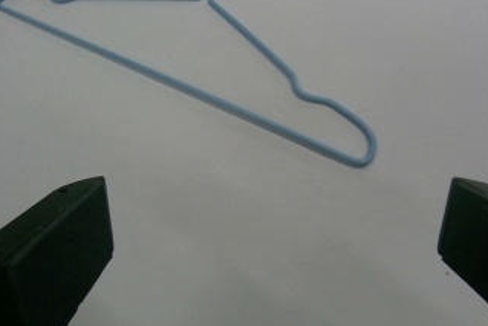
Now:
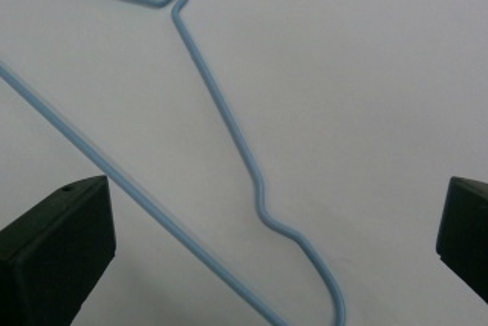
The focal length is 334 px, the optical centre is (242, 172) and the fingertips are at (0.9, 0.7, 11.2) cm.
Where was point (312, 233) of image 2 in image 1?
[338, 98]
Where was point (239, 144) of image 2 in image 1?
[272, 58]
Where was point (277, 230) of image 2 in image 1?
[311, 100]
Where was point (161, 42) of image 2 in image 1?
[204, 16]
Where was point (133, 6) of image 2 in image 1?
[179, 2]
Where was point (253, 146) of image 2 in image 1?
[282, 58]
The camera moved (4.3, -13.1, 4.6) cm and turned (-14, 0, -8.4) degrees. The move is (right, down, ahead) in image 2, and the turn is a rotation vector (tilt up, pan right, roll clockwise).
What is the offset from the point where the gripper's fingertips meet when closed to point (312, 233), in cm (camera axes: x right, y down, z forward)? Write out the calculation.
Match in image 1: (338, 98)
Lens distortion: small
Without the rotation = (338, 98) rotated by (14, 0, 8.4) degrees = (363, 23)
Disparity in y = 23 - 233 = -210 px
Pixels from centre = 23 - 172 = -149 px
Depth = (focal length * move down - pixels from centre * move ahead) / disparity = (334 * (-13.1) - (-149) * 4.6) / (-210) = (-4375.4 - (-685.4)) / (-210) = -3690 / (-210) = 17.6 cm
Right of the camera = (x - centre x) * depth / focal length = (312 - 242) * 17.6 / 334 = 3.7 cm
Down from the camera = (y - centre y) * depth / focal length = (233 - 172) * 17.6 / 334 = 3.2 cm
From the fingertips = (right, down, depth) - fingertips = (3.7, 3.2, 17.6) - (0.9, 0.7, 11.2) = (2.8, 2.5, 6.4) cm
Between the fingers? no
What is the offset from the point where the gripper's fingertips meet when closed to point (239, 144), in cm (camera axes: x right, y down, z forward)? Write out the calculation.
Match in image 1: (272, 58)
Lens distortion: small
Without the rotation = (272, 58) rotated by (14, 0, 8.4) degrees = (301, -37)
Disparity in y = -37 - 144 = -181 px
Pixels from centre = -37 - 172 = -209 px
Depth = (focal length * move down - pixels from centre * move ahead) / disparity = (334 * (-13.1) - (-209) * 4.6) / (-181) = (-4375.4 - (-961.4)) / (-181) = -3414 / (-181) = 18.9 cm
Right of the camera = (x - centre x) * depth / focal length = (239 - 242) * 18.9 / 334 = -0.2 cm
Down from the camera = (y - centre y) * depth / focal length = (144 - 172) * 18.9 / 334 = -1.6 cm
From the fingertips = (right, down, depth) - fingertips = (-0.2, -1.6, 18.9) - (0.9, 0.7, 11.2) = (-1.1, -2.3, 7.7) cm
Between the fingers? no
